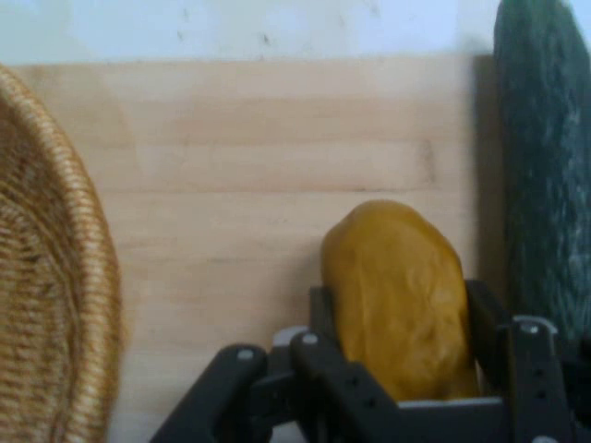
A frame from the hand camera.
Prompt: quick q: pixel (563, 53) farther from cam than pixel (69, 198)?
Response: Yes.

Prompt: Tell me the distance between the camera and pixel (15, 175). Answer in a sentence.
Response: The depth is 246 mm.

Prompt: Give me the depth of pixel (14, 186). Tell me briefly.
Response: Depth: 249 mm.

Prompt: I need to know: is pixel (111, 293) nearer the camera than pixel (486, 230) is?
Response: Yes.

